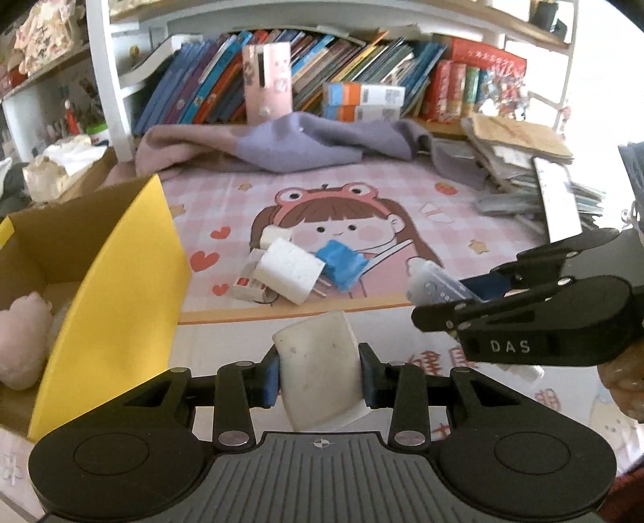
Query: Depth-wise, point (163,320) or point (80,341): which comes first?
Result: point (80,341)
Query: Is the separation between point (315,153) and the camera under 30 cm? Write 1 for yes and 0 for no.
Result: 0
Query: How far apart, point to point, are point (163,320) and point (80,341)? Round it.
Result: roughly 11 cm
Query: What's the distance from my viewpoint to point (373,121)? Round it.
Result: roughly 47 cm
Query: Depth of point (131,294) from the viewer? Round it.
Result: roughly 17 cm
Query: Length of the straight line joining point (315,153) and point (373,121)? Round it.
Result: roughly 13 cm
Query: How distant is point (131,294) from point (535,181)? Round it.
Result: roughly 50 cm
